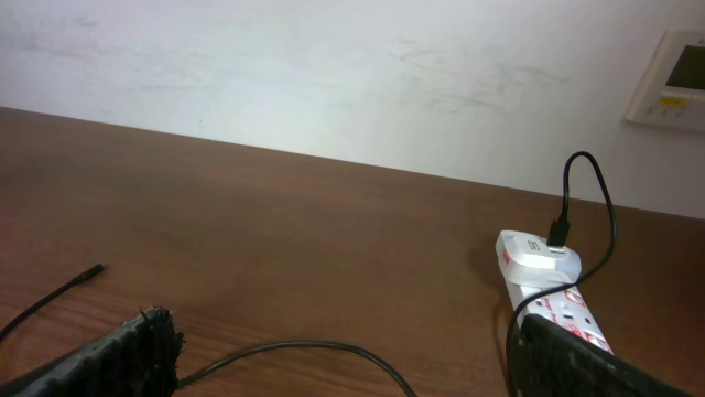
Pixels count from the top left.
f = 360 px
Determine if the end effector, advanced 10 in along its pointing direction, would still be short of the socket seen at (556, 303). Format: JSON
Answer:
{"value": false}
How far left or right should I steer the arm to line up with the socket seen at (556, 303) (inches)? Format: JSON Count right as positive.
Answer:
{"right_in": 7.6}
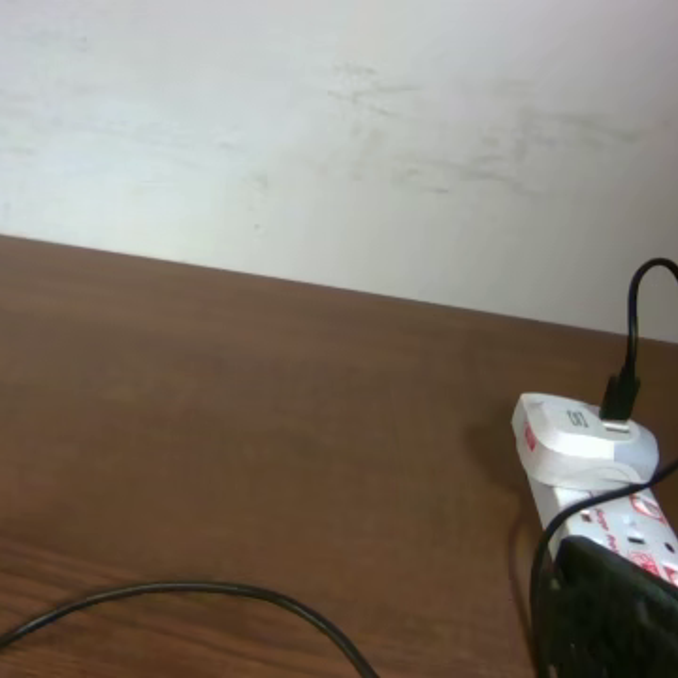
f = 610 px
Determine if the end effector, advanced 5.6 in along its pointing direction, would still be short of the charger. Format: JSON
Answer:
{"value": true}
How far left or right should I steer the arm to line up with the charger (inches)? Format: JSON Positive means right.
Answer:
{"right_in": 7.0}
